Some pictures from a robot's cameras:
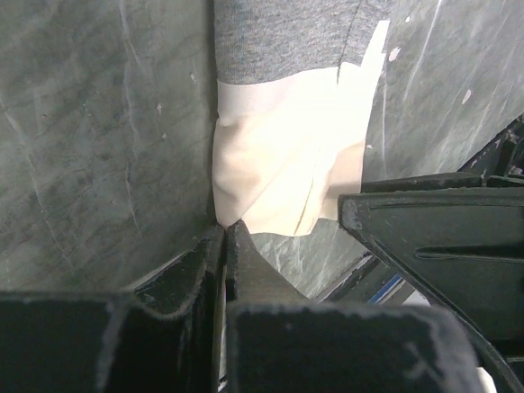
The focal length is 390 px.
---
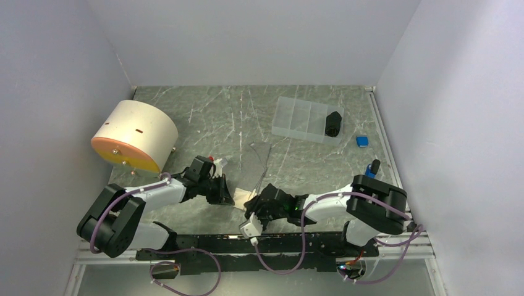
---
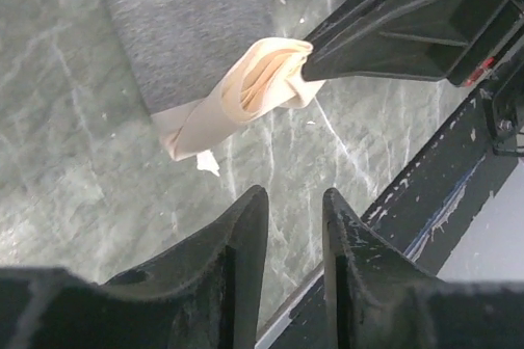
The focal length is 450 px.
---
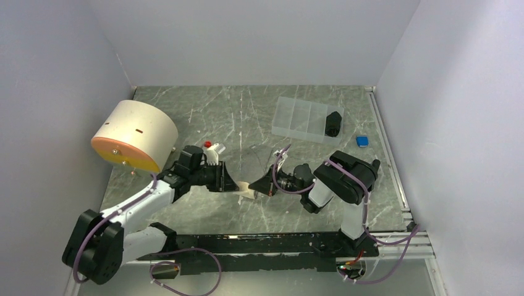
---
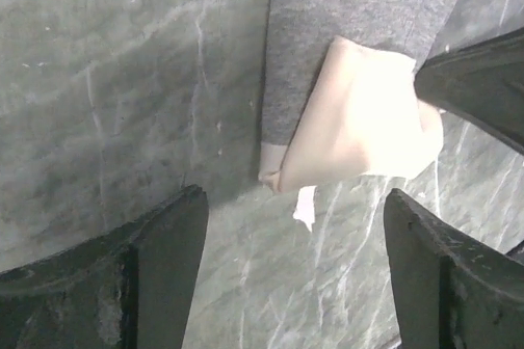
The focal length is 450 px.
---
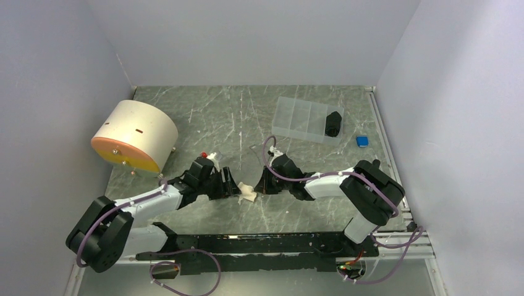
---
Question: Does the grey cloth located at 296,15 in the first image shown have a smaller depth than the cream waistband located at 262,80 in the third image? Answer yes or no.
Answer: yes

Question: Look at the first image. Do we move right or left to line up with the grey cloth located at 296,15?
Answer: right

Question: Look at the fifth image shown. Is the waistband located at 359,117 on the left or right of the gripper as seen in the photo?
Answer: right

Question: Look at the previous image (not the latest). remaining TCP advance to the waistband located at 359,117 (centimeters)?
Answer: 2.5cm

